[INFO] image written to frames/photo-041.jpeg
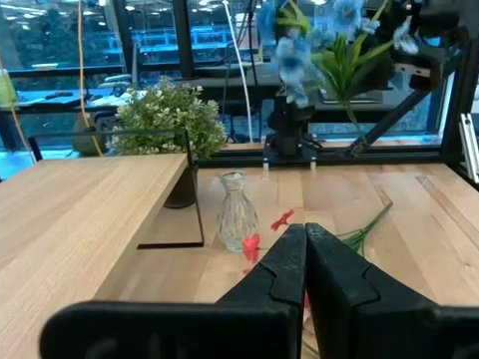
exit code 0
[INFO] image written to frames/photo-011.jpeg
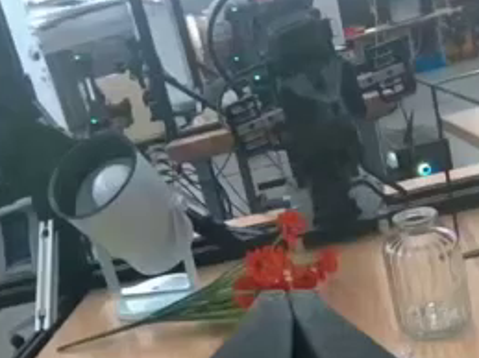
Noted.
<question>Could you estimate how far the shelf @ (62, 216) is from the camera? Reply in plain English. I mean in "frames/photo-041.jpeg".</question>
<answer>30.1 cm.</answer>
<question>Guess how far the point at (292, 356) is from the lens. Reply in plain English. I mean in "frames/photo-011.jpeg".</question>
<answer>The camera is 7.9 cm from the point at (292, 356).</answer>
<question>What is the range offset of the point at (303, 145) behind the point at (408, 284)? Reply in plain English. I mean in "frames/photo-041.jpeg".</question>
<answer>By about 37.8 cm.</answer>
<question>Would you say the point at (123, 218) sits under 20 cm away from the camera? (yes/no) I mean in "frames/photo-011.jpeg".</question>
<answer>No</answer>
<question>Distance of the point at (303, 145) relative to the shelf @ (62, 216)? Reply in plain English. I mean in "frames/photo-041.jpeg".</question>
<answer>Close to 56.4 cm.</answer>
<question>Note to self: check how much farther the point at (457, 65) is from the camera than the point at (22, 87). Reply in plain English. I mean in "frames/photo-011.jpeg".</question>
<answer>My estimate is 337.8 cm.</answer>
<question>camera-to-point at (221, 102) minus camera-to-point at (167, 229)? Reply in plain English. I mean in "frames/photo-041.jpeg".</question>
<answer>It's 50.1 cm deeper.</answer>
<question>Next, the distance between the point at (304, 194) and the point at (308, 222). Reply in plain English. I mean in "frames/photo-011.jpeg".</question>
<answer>About 3.5 cm apart.</answer>
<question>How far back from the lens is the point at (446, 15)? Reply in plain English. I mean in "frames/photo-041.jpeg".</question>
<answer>It's 40.5 cm away.</answer>
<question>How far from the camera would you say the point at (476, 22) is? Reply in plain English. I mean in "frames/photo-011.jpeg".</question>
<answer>It's roughly 405.6 cm from the lens.</answer>
